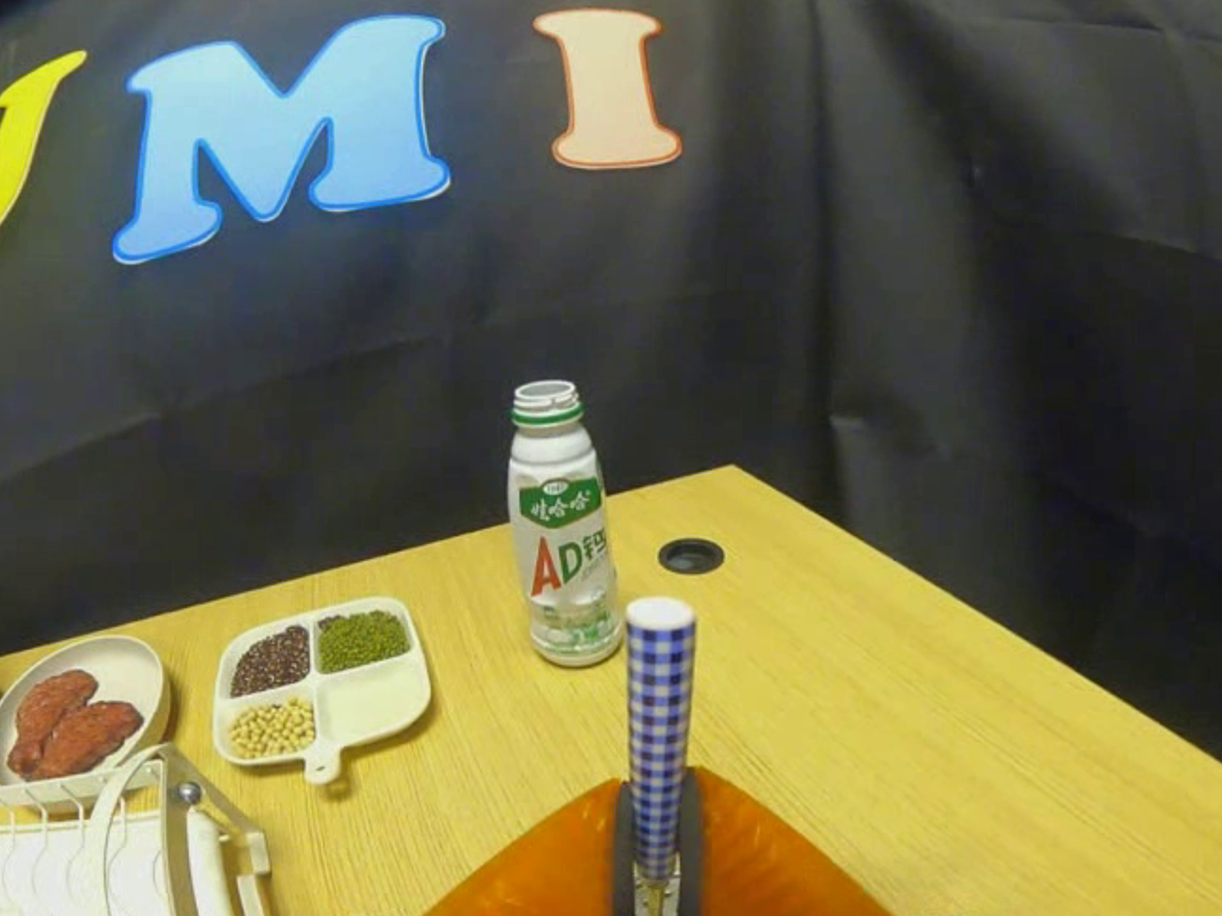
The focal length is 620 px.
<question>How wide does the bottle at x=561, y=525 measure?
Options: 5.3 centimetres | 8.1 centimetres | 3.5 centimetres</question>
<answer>5.3 centimetres</answer>
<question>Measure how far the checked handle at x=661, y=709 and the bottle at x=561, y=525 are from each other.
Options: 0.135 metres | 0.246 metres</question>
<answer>0.246 metres</answer>
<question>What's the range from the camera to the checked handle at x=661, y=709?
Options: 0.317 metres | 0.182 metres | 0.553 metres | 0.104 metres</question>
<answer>0.104 metres</answer>
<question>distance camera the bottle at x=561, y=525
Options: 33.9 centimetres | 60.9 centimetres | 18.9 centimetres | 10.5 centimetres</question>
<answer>33.9 centimetres</answer>
